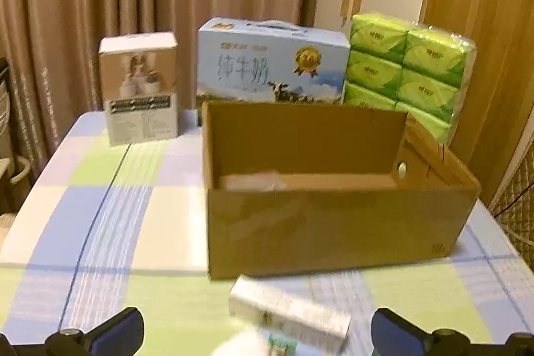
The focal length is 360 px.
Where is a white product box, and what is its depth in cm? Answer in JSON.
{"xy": [138, 88], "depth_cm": 55.7}
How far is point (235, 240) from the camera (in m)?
0.372
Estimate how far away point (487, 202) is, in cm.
104.4
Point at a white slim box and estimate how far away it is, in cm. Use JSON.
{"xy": [292, 313], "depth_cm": 34.3}
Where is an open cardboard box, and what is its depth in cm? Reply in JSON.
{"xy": [334, 231], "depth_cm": 38.4}
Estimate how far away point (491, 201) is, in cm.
100.9
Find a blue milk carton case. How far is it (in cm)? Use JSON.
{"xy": [272, 61], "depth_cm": 59.0}
